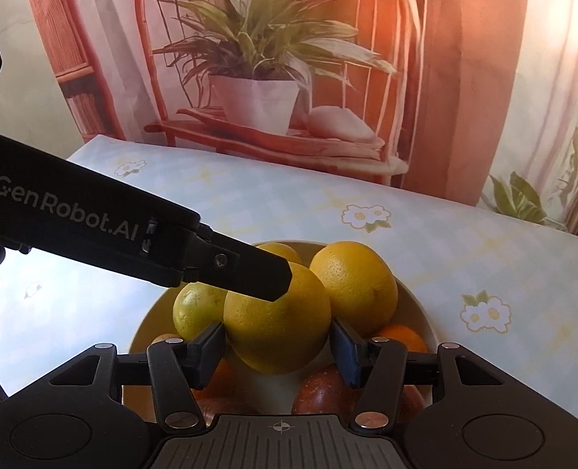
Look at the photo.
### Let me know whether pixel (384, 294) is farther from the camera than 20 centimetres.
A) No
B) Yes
A)

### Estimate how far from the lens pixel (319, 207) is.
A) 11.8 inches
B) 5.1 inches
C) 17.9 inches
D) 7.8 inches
A)

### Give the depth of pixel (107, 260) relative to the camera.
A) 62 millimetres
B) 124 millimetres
A)

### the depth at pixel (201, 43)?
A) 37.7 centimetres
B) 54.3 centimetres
A)

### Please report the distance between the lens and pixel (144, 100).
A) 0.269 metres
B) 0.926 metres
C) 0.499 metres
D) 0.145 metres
C)

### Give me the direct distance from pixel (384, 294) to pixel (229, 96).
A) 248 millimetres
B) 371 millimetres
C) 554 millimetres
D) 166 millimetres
B)

